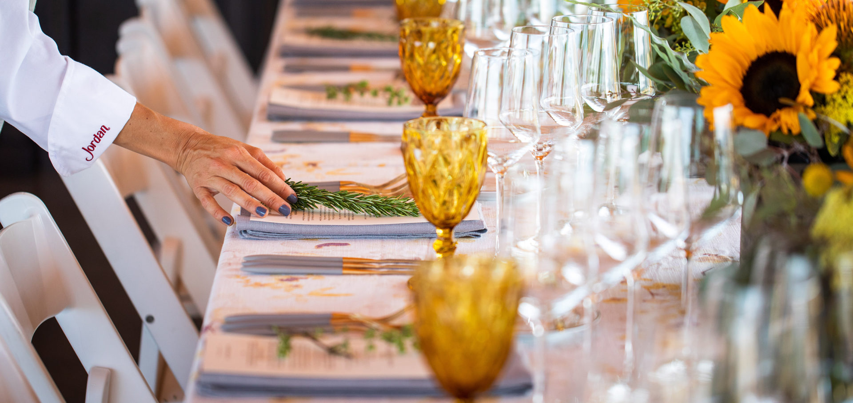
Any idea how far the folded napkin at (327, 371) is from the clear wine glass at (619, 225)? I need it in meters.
0.261 m
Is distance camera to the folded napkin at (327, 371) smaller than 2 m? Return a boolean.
true
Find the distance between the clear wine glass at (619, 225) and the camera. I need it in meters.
0.954 m
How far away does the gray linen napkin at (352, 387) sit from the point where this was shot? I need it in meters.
0.930 m
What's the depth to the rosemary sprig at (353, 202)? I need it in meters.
1.271 m
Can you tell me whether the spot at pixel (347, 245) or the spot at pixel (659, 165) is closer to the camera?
the spot at pixel (659, 165)
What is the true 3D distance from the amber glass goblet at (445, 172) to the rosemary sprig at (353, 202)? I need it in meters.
0.254 m
